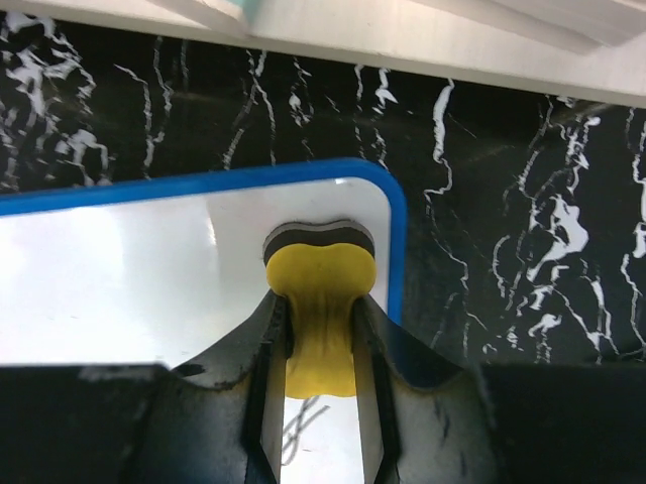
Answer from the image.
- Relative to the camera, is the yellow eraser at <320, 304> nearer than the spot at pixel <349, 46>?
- yep
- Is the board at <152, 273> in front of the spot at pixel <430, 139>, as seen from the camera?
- yep
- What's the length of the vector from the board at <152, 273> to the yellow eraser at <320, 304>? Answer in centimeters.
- approximately 6.0 cm
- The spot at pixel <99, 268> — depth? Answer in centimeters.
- approximately 13.2 cm
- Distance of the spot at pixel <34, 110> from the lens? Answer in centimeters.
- approximately 24.3 cm
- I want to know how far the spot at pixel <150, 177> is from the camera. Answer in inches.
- approximately 9.7 in
